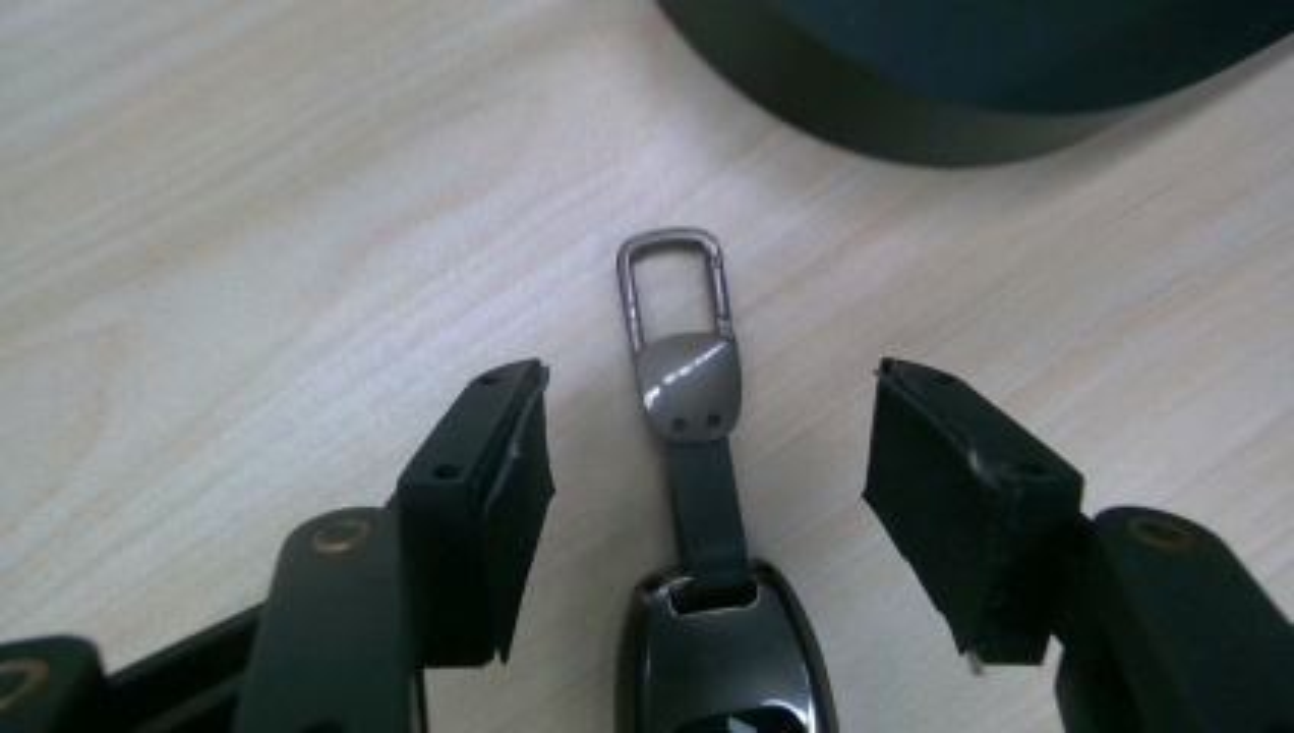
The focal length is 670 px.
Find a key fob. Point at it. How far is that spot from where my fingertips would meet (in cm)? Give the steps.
Where the fingertips would meet: pixel (703, 410), depth ≈ 11.4 cm
Key fob: pixel (721, 670), depth ≈ 11.4 cm
Forward = object depth - fingertip depth = 11.4 - 11.4 = 0.0 cm
Right of the fingertips ≈ 0.3 cm
Down from the fingertips ≈ 4.5 cm
Distance = √(forward² + right² + down²) = √(0.0² + 0.3² + 4.5²) = 4.5 cm
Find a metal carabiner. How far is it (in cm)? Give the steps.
Location: (688, 368)
Edge pixels: (663, 229), (698, 440)
Size in pixels = √((698 - 663)² + (440 - 229)²) = 214 px
Physical size ≈ 4.3 cm
Depth = focal length · physical size / size in pixels = 670 · 4.3 / 214 = 13.5 cm
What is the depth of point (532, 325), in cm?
13.3
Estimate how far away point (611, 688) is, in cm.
13.2
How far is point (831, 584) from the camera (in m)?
0.14
